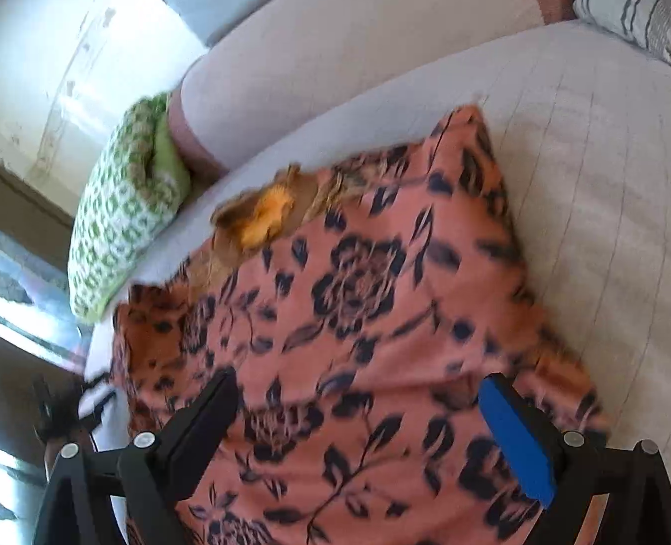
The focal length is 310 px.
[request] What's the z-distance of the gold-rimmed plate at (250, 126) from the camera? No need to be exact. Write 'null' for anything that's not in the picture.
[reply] null
